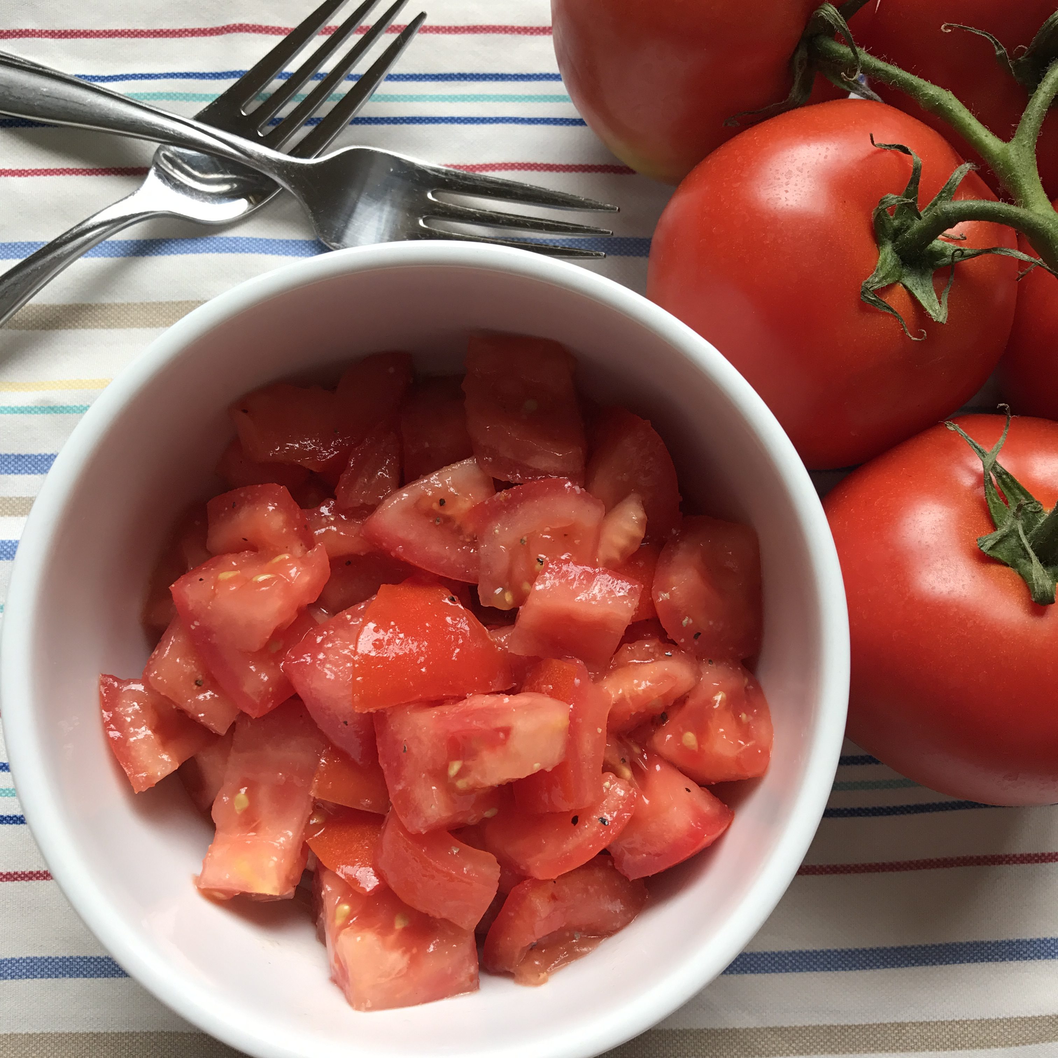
Estimate how far from the lens the tomato salad is. No need to be exact. Answer: Maybe 10 inches.
what depth is the green calyx at pixel (917, 251) at
No need to be exact. Answer: 11 inches, roughly.
From this vantage point, how far off is the whole red tomato at pixel (811, 271)? No need to be exact. Answer: Estimated at 11 inches.
Work out which of the fork tine at pixel (510, 190) and the chopped tomato piece at pixel (265, 805) is closer to the camera. Answer: Closer: the chopped tomato piece
